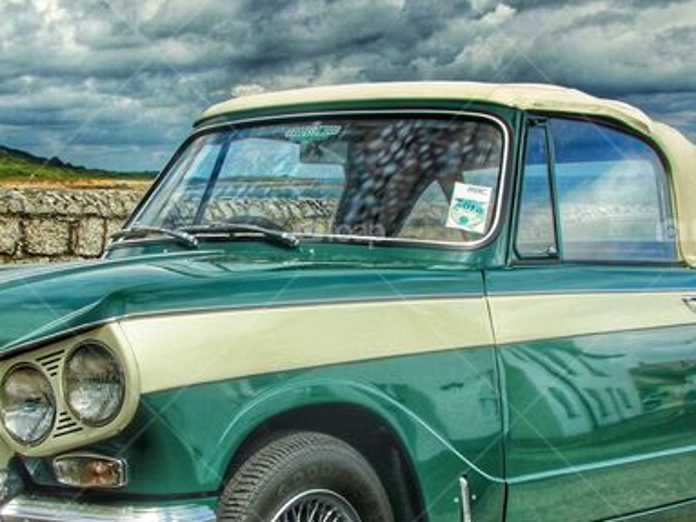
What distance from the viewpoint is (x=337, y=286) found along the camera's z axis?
13.9 feet

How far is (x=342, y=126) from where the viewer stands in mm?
5286

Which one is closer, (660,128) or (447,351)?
(447,351)

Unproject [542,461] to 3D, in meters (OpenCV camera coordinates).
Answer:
(0.60, 0.62, 4.70)

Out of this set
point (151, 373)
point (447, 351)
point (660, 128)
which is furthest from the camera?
point (660, 128)

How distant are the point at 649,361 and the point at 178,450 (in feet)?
7.06

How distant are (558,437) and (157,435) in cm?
160

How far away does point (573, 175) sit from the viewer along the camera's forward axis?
5372 millimetres

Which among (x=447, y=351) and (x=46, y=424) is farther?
(x=447, y=351)

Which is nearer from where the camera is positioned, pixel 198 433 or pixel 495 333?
pixel 198 433

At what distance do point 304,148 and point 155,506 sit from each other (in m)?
2.02

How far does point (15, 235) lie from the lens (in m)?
12.5

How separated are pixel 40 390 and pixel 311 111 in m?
1.99

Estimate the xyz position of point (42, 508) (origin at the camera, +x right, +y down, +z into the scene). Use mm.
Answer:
(-743, 601, 3652)

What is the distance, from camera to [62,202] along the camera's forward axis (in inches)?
504

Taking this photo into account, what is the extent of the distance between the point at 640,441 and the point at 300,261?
1.35 meters

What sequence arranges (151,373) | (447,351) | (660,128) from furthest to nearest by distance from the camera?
1. (660,128)
2. (447,351)
3. (151,373)

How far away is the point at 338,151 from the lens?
17.2 ft

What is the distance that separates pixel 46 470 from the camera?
12.3 feet

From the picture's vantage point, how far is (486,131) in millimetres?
5085

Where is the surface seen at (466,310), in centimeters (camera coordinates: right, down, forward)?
(35, 15, 455)

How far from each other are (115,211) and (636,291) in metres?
8.24

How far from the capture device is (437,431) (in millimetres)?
4327
